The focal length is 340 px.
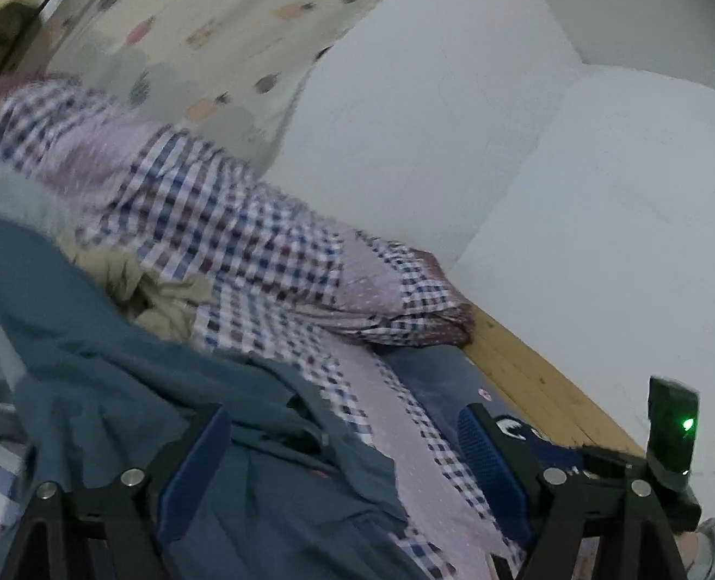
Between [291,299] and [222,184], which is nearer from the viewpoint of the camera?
[222,184]

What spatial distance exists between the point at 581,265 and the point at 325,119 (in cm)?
120.7

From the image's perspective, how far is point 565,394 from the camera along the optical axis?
961 mm

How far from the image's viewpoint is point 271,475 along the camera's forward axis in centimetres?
32.7

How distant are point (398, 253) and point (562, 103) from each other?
1.613 metres

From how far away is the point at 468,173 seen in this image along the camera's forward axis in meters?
1.550

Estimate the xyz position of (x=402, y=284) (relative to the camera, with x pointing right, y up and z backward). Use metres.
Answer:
(0.150, 0.020, -1.106)

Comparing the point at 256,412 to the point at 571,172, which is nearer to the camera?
the point at 256,412

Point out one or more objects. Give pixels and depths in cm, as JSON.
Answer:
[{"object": "blue-grey garment", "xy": [140, 370], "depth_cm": 26.2}, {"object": "beige garment", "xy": [151, 288], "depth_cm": 39.9}, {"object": "checked pillows", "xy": [216, 224], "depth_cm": 74.3}]

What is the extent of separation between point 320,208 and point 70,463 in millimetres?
1289

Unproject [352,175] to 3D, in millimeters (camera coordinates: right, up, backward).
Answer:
(-16, 479, -1343)

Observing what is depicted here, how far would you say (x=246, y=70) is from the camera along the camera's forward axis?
3.259ft

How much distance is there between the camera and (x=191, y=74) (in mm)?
916

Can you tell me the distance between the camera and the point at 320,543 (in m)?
0.284

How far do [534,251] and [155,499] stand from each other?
5.332 ft

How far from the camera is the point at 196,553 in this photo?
6.85 inches

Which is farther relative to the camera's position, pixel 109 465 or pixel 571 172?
pixel 571 172

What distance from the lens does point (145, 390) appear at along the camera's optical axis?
0.763 ft
